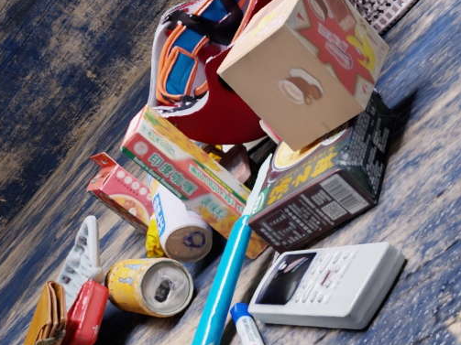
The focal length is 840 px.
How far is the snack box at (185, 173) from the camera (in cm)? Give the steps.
Opposite edges: (128, 126), (265, 245)
Physical size: about 16.4 cm
Apparent size = sqrt((265 - 128)^2 + (245 - 126)^2) = 181 px
Distance from the camera = focal length * physical size / apparent size = 840 * 16.4 / 181 = 76.1 cm
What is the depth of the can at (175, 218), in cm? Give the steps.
Opposite edges: (150, 192), (212, 244)
Physical size: about 8.5 cm
Apparent size = sqrt((212 - 150)^2 + (244 - 192)^2) = 81 px
Distance from the camera = focal length * physical size / apparent size = 840 * 8.5 / 81 = 88.1 cm
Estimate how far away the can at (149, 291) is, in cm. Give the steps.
Opposite edges: (106, 286), (193, 286)
Physical size: about 9.1 cm
Apparent size = 193 - 106 = 87 px
Distance from the camera = focal length * physical size / apparent size = 840 * 9.1 / 87 = 87.9 cm
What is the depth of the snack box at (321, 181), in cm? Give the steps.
Opposite edges: (249, 219), (389, 143)
Physical size: about 13.0 cm
Apparent size = sqrt((389 - 249)^2 + (219 - 143)^2) = 159 px
Distance from the camera = focal length * physical size / apparent size = 840 * 13.0 / 159 = 68.7 cm
